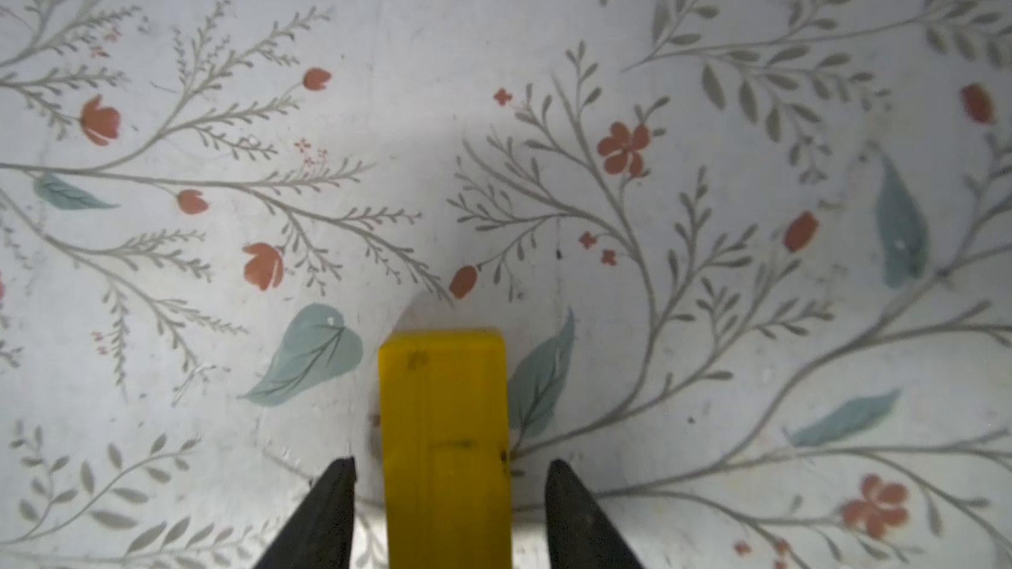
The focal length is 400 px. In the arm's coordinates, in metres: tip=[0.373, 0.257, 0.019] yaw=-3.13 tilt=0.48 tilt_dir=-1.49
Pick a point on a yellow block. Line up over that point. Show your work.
Yellow block: at (442, 370)
Spot straight below the gripper: (456, 484)
Offset right in the image ≈ -0.004 m
Offset up in the image ≈ 0.027 m
Image right, in the arm's axes = (cos(yaw), sin(yaw)) = (cos(-3.13), sin(-3.13)) = (-1.000, -0.012)
Image up, in the arm's axes = (-sin(yaw), cos(yaw)) = (0.012, -1.000)
Move = offset right × image right + offset up × image up = -0.004 × (-1.000, -0.012) + 0.027 × (0.012, -1.000) = (0.004, -0.027) m
Goal = tip + move = (0.373, 0.257) + (0.004, -0.027) = (0.377, 0.230) m
Length of the move = √(0.004² + (-0.027)²) = 0.027 m
Lined up to begin with (within 0.02 m)? 0.027 ≥ 0.02, so no
